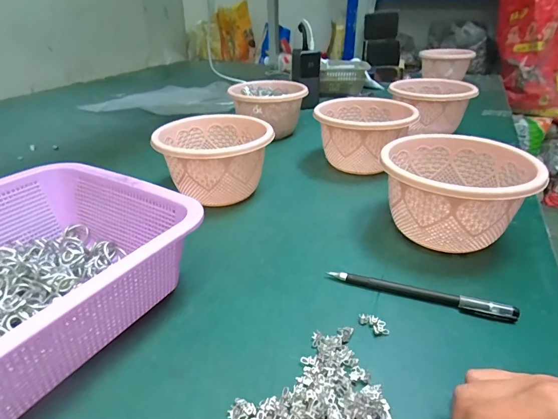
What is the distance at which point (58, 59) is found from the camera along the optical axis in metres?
1.739

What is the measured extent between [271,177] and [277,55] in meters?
0.776

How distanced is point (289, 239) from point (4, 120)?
757mm

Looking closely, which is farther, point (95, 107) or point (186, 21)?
point (186, 21)

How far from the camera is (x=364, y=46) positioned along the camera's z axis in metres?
1.010

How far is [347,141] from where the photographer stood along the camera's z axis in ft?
1.605

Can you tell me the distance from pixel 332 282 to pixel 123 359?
183 millimetres

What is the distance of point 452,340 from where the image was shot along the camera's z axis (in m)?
0.274

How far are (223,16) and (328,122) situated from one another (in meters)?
1.995

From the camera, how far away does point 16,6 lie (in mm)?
1537

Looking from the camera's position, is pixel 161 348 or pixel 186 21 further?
pixel 186 21

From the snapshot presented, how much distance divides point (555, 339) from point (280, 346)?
0.695 ft

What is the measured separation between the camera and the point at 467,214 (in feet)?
1.050

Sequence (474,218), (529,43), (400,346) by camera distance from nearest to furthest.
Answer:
1. (400,346)
2. (474,218)
3. (529,43)

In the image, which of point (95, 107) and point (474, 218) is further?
point (95, 107)

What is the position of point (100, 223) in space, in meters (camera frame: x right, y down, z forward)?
(-0.184, 0.014, 0.369)

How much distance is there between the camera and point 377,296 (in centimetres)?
31.5

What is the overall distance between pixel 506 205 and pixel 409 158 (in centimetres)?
12.5

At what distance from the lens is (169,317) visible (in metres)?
0.300

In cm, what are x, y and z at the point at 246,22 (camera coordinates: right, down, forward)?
(-19.4, -112.1, 215.0)

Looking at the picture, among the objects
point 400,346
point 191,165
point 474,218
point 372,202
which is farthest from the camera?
point 372,202

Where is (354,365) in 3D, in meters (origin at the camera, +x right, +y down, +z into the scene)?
(0.053, 0.110, 0.252)

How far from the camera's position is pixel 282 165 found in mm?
562
